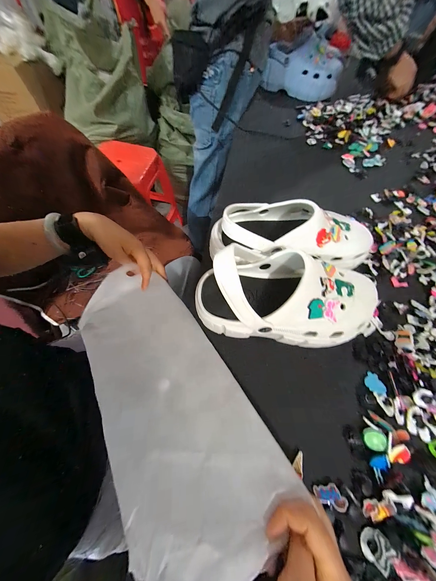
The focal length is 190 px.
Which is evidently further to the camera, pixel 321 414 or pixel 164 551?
pixel 321 414

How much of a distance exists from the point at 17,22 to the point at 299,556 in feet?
8.225

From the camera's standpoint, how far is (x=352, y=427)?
0.249m

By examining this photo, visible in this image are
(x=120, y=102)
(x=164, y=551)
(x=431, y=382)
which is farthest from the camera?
(x=120, y=102)

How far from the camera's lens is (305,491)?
18.1 centimetres

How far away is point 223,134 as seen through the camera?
2.007 ft

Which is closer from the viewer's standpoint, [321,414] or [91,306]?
[321,414]

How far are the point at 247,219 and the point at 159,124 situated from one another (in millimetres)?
1181

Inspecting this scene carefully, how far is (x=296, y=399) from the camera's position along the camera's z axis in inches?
10.58

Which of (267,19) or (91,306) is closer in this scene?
(91,306)

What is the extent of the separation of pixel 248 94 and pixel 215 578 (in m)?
0.923

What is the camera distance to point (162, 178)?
1.184 metres

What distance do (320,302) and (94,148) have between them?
0.809 meters

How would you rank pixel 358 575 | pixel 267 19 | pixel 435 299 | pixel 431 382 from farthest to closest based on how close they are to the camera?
1. pixel 267 19
2. pixel 435 299
3. pixel 431 382
4. pixel 358 575

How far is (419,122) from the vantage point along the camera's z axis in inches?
23.60

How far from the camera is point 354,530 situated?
0.676 feet

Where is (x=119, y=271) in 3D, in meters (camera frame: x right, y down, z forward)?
(-0.178, -0.035, 0.341)

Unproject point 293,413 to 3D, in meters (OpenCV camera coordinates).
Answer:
(0.104, 0.170, 0.261)

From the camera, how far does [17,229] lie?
308mm

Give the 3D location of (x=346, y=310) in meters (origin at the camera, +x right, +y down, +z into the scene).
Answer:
(0.165, 0.025, 0.242)

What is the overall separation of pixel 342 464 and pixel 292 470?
0.300 feet

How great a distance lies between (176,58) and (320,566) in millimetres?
1047

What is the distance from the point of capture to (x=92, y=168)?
63.0 cm
